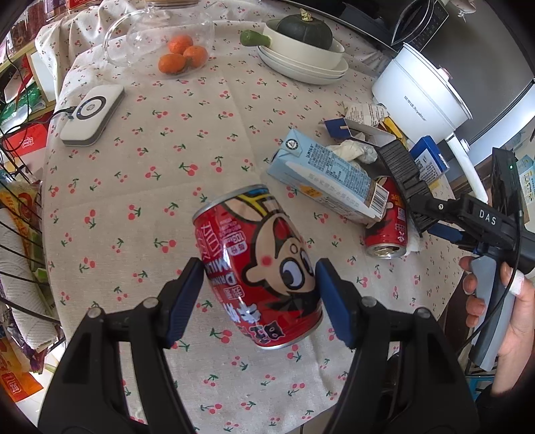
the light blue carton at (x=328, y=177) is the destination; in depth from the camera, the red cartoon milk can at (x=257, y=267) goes farther
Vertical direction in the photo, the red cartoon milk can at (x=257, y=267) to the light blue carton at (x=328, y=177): up.
